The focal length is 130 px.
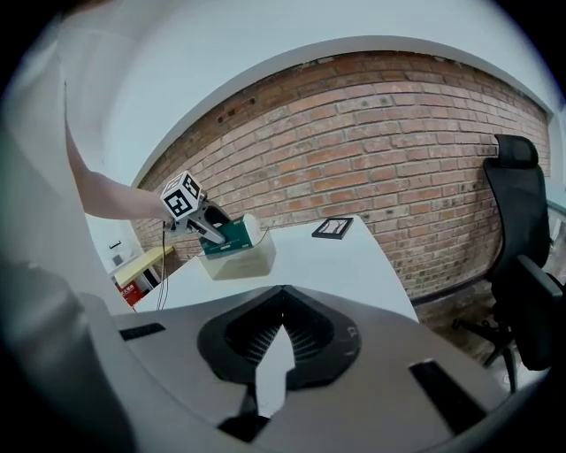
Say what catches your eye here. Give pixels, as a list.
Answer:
- clear container [240,261]

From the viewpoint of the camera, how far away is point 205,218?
1.040 ft

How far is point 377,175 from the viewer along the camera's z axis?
465 mm

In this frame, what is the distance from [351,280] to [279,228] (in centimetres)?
45.7

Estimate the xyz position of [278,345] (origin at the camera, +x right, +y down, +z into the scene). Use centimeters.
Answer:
(-0.9, 18.8, 16.4)

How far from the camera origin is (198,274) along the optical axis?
1.426 feet

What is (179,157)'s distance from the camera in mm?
692

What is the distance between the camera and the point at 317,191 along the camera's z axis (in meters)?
0.56

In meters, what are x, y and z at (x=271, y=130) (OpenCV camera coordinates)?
(-0.056, -0.404, 0.514)

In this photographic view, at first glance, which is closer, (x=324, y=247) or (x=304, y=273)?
(x=304, y=273)

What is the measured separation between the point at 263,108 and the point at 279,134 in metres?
0.15

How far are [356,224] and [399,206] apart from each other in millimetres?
246

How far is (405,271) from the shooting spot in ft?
1.86

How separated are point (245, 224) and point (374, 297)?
31.6cm

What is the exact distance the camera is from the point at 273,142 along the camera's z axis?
530mm

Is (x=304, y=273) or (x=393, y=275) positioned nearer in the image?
(x=393, y=275)

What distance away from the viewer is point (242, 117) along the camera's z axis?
1.696 feet
